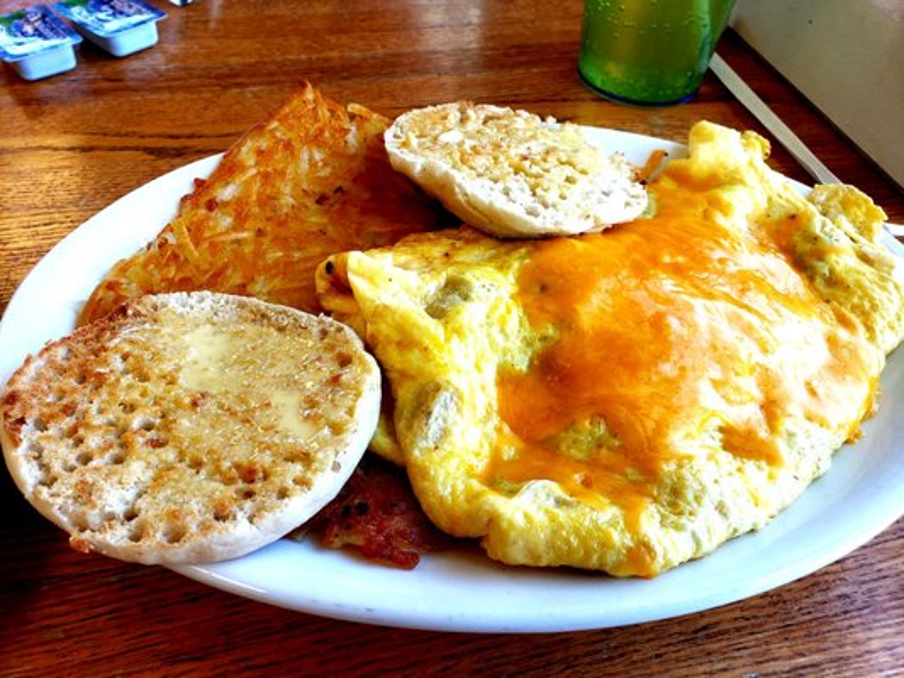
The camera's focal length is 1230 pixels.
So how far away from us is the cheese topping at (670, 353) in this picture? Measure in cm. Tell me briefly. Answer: Approximately 34.9 centimeters.
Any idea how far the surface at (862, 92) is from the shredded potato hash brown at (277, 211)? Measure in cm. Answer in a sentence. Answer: That's roughly 29.2 centimeters.
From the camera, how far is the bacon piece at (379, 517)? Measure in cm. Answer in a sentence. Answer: I'd estimate 33.2 centimeters.
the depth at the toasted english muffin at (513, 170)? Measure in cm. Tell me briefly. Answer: Approximately 40.3 centimeters.
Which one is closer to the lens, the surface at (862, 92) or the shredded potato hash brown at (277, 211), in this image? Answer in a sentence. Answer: The shredded potato hash brown at (277, 211) is the nearer one.
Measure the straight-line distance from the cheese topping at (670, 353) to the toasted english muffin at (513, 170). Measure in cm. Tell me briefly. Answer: Just about 9.1 centimeters.
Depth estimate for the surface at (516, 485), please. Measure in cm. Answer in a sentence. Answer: It's roughly 33.4 centimeters from the lens.
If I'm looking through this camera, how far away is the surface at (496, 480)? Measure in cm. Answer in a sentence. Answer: It's about 33.7 centimeters away.
